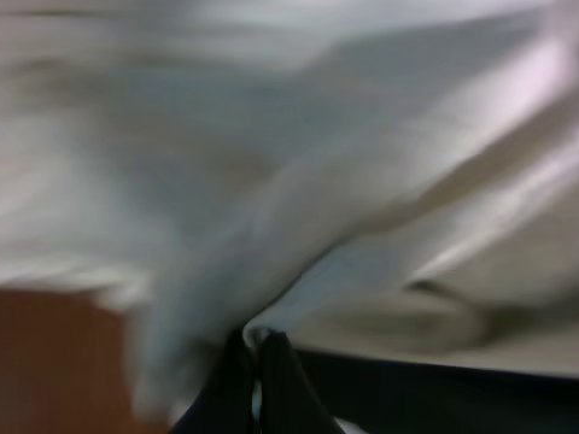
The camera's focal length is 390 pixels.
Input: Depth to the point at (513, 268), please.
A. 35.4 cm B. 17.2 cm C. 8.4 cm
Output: B
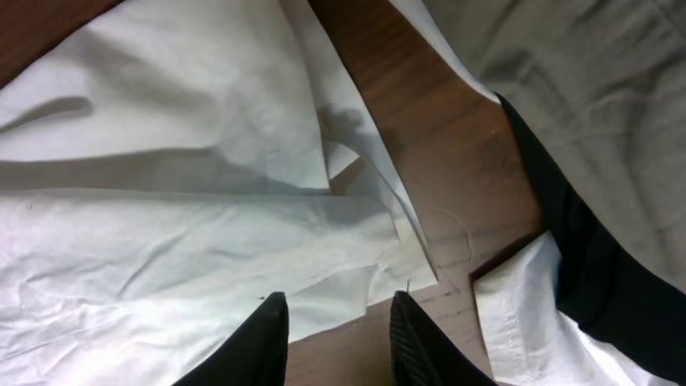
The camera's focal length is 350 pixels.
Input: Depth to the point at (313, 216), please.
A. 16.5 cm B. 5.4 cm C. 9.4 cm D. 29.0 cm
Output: A
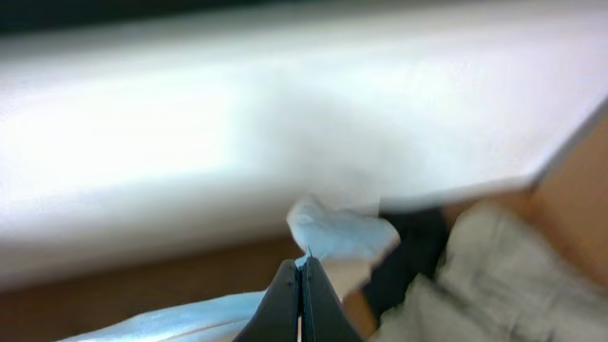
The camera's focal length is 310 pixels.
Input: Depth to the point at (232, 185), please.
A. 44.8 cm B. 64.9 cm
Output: A
